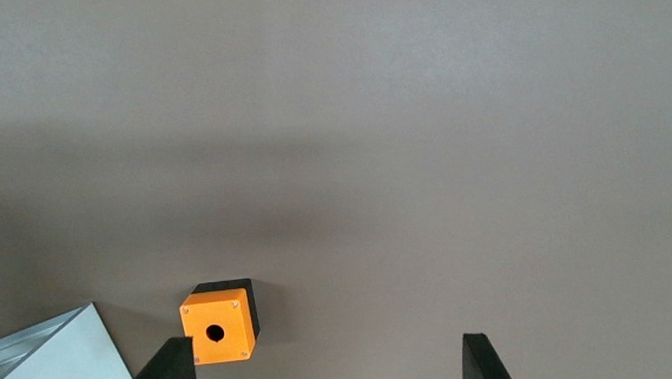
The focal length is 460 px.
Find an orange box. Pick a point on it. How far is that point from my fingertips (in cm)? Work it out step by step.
Where the fingertips would meet: pixel (328, 341), depth ≈ 16.4 cm
Orange box: pixel (218, 314), depth ≈ 53.5 cm
Forward = object depth - fingertip depth = 53.5 - 16.4 = 37.1 cm
Right of the fingertips ≈ -15.4 cm
Down from the fingertips ≈ 10.4 cm
Straight-line distance = sqrt(forward^2 + right^2 + down^2) = sqrt(37.1^2 + (-15.4)^2 + 10.4^2) = 41.5 cm
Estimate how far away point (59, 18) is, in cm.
53.1
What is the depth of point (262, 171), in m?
0.568
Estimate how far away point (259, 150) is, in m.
0.563
